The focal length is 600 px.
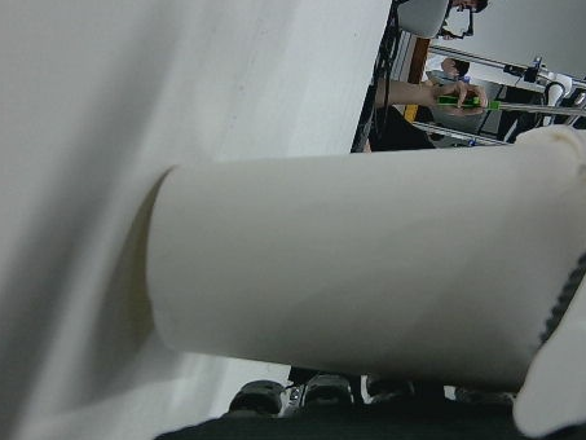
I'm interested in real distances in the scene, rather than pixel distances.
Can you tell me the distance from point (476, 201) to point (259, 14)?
13.7cm

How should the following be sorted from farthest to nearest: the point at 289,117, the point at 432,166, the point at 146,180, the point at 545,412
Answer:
the point at 289,117 > the point at 146,180 > the point at 432,166 > the point at 545,412

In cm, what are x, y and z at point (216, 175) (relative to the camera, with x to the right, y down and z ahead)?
(-2.0, -1.2, 15.8)

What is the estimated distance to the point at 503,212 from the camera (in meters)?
0.121

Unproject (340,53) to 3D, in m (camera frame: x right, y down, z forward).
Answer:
(0.035, -0.123, 0.443)

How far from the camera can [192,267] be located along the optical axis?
0.531ft

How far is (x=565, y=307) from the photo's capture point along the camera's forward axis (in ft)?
0.319

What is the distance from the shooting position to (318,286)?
142 mm

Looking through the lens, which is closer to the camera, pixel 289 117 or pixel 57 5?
pixel 57 5

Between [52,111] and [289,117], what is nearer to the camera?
[52,111]

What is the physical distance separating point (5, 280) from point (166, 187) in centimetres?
5.5

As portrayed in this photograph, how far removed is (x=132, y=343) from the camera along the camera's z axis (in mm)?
185

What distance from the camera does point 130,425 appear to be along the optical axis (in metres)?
0.199

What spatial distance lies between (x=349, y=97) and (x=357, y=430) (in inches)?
18.77

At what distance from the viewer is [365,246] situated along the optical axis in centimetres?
13.0

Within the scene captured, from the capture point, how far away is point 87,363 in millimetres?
158

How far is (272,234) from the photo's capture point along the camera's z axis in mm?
143

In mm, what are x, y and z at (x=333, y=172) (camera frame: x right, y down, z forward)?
(10, -11, 142)

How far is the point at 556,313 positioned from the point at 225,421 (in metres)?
0.060

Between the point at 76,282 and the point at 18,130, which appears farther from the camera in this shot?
the point at 76,282

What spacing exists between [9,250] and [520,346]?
0.103m

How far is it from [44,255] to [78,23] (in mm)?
47

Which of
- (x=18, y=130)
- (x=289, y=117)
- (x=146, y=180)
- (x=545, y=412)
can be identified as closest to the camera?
(x=545, y=412)
